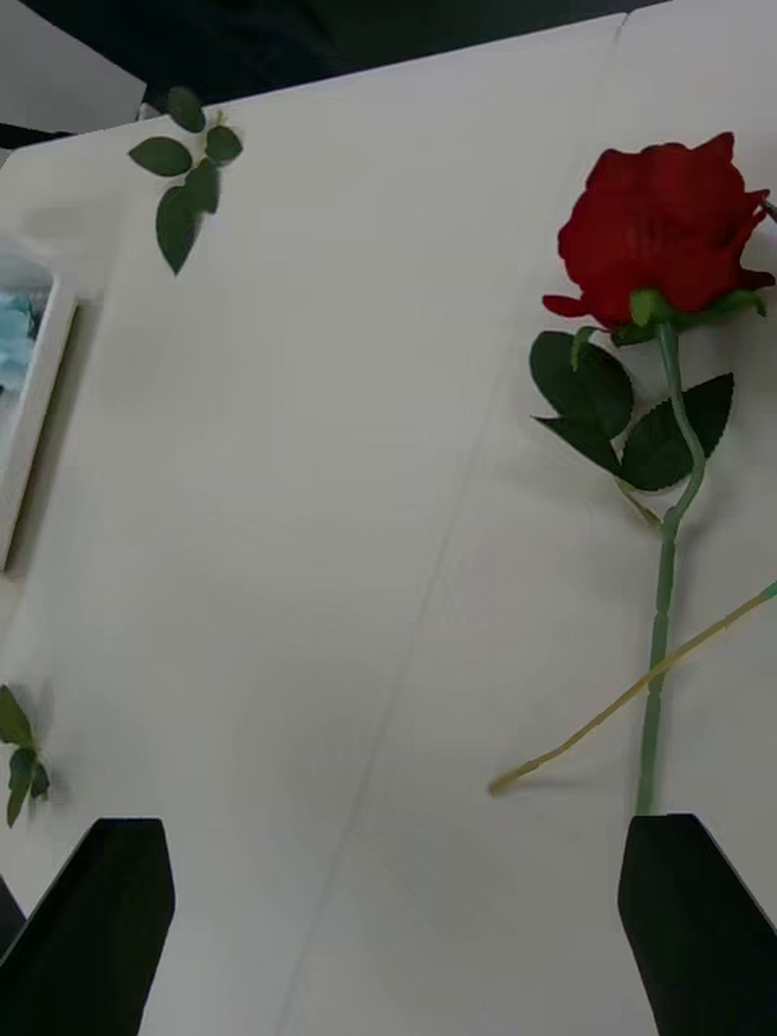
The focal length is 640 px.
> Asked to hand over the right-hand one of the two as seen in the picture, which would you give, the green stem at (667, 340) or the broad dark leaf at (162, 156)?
the green stem
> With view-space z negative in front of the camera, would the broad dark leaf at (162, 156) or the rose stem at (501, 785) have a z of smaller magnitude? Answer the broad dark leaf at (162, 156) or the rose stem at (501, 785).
the rose stem
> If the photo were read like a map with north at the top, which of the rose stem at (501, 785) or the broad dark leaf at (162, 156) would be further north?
the broad dark leaf
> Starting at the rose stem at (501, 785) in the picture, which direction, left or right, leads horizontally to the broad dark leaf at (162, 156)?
left
